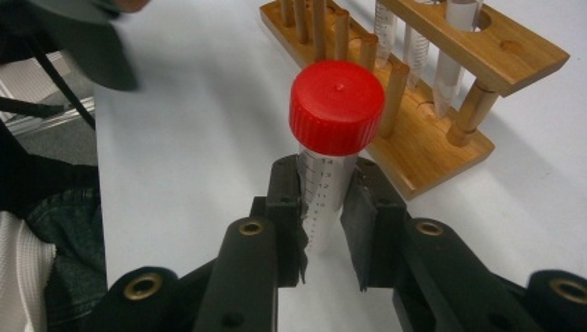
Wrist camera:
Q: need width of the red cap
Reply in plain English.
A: It's about 0.6 inches across.
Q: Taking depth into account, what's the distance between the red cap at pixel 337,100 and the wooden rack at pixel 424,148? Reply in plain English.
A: Looks like 6.6 inches.
